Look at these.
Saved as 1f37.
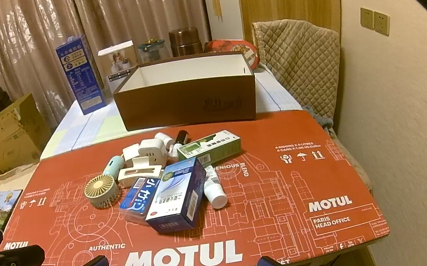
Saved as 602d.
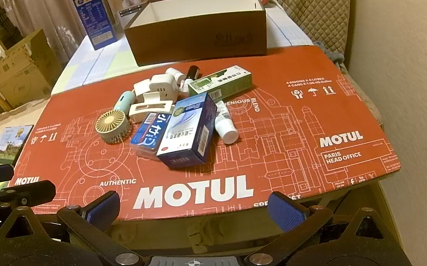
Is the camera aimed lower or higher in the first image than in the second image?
Higher
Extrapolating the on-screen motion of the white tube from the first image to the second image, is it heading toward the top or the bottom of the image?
The top
